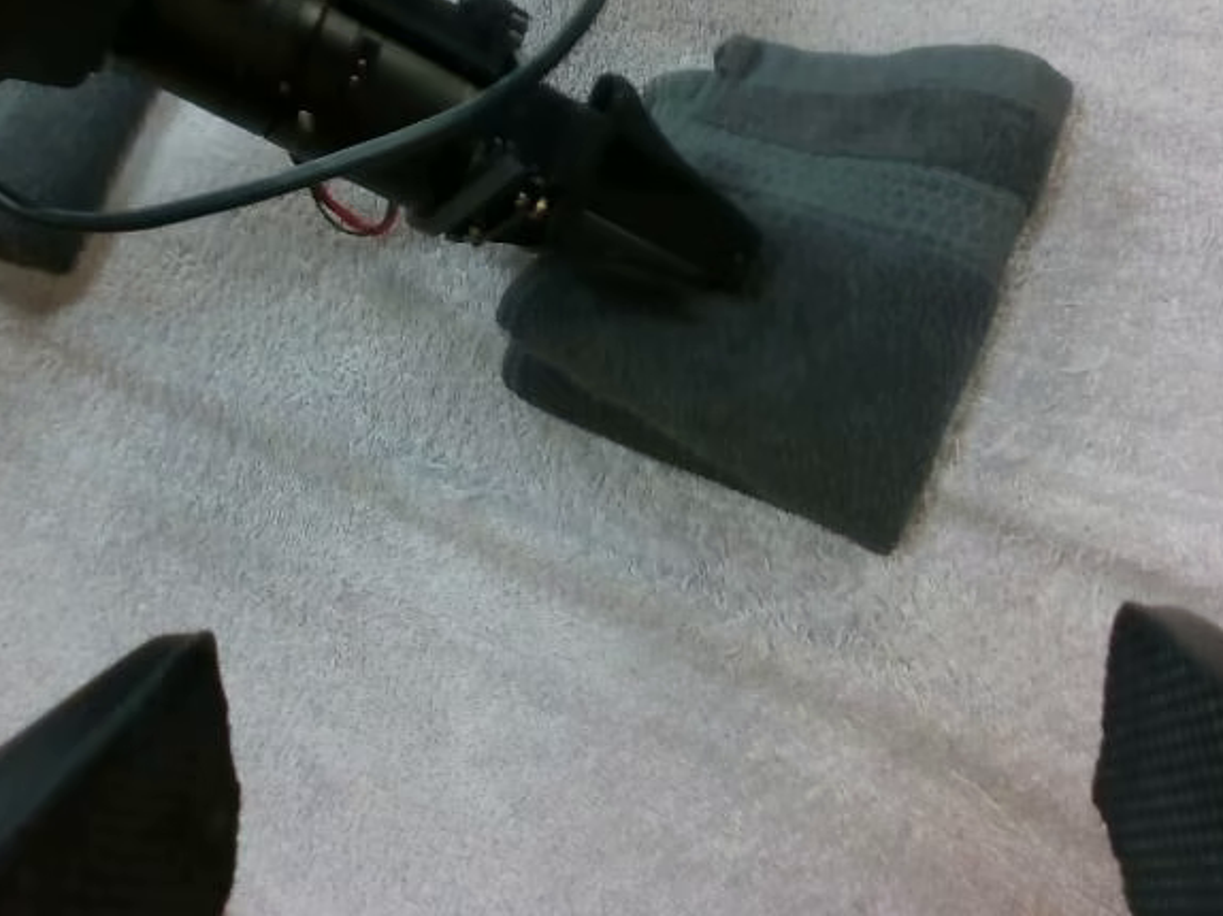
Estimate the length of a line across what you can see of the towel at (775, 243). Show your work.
True size: about 15.9 cm
Edges: (682, 467), (854, 56)
Size in pixels = sqrt((854 - 682)^2 + (467 - 56)^2) = 446 px
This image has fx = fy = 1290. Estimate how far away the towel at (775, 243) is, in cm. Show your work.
Distance from the camera = focal length * true size / size in pixels = 1290 * 15.9 / 446 = 46.0 cm
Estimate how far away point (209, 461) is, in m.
0.491
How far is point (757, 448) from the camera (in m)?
0.409
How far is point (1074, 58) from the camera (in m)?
0.431
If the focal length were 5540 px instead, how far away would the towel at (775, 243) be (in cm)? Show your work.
Distance from the camera = focal length * true size / size in pixels = 5540 * 15.9 / 446 = 197.5 cm
